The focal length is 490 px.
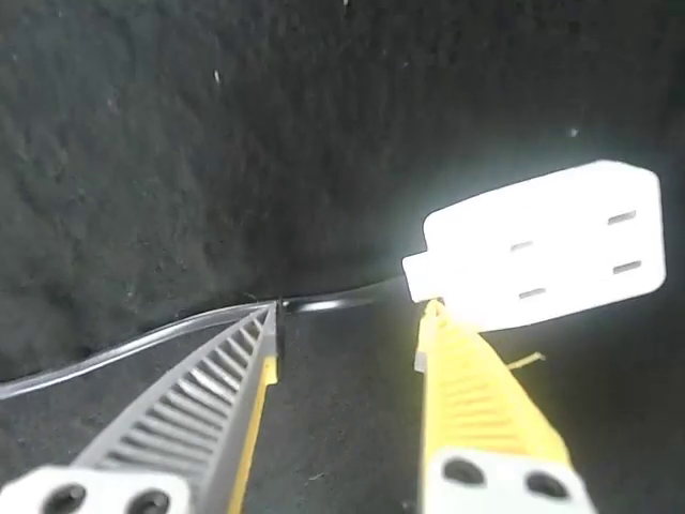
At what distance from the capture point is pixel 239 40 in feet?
0.362

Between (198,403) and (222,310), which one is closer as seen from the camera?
(198,403)

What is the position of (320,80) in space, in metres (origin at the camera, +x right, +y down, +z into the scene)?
(-0.002, -0.039, 0.113)

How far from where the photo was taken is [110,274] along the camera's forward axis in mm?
130

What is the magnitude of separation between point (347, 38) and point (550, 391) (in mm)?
112

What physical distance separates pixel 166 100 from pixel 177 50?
1.1 centimetres

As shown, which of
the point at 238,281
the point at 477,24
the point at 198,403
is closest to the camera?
the point at 198,403

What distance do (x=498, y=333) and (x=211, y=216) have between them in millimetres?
84

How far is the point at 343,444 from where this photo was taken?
5.87 inches

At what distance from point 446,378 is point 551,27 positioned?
0.081m

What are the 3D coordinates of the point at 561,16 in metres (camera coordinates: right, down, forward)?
(0.051, -0.052, 0.109)

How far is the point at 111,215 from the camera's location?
0.124 metres

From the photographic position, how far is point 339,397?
0.143 m

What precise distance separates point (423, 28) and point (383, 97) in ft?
0.056

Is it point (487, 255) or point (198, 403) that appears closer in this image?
point (198, 403)

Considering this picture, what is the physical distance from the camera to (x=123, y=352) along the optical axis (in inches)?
5.43

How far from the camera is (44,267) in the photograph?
0.129m

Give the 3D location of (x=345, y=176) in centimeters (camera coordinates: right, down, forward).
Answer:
(0.4, -1.8, 12.0)

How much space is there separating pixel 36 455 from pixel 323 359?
96 mm

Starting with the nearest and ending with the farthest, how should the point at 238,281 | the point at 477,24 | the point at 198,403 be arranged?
the point at 198,403 < the point at 477,24 < the point at 238,281

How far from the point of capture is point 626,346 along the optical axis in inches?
5.37

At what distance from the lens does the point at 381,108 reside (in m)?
0.115
